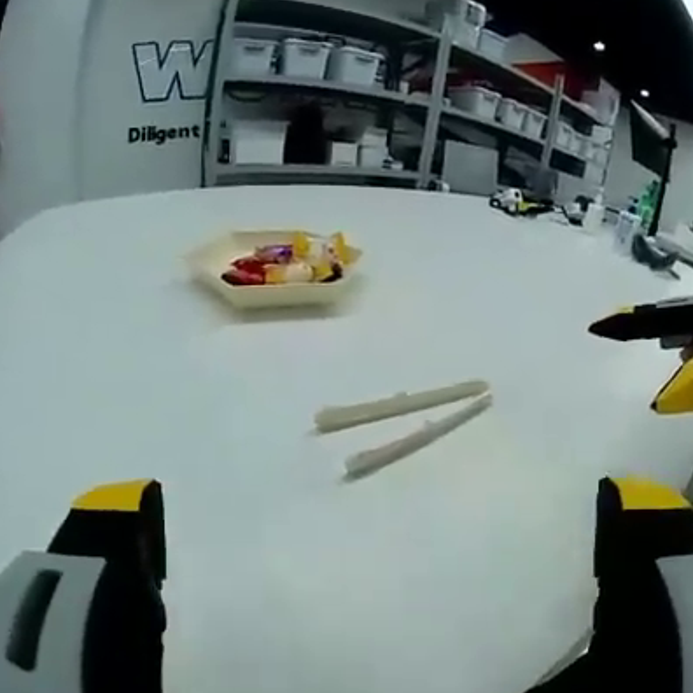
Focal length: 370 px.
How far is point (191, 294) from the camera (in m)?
0.38
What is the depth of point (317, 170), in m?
2.23
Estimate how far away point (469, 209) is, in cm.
115.4
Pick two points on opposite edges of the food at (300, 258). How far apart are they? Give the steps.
Physical span ≈ 15.8 cm
Endpoints: (232, 261), (355, 256)
Span in the image = √((355 − 232)² + (261 − 256)²) = 123 px
